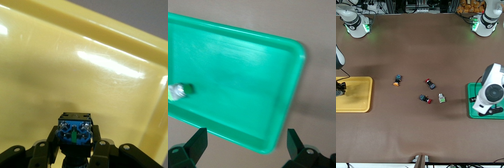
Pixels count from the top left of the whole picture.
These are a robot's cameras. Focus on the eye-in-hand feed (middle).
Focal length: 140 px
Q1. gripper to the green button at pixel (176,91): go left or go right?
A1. left

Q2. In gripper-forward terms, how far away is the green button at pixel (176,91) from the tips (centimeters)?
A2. 16.2

